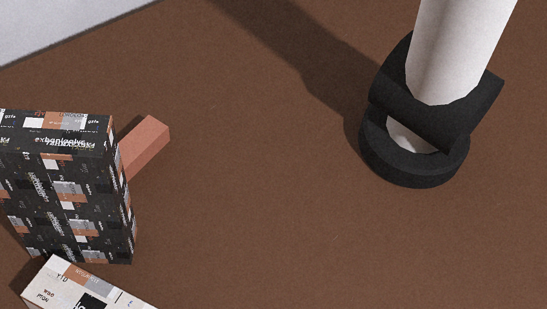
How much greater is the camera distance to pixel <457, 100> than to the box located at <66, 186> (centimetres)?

9.9 centimetres

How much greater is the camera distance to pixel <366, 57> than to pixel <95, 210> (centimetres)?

27.3 centimetres

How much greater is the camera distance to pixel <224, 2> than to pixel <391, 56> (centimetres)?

21.6 centimetres

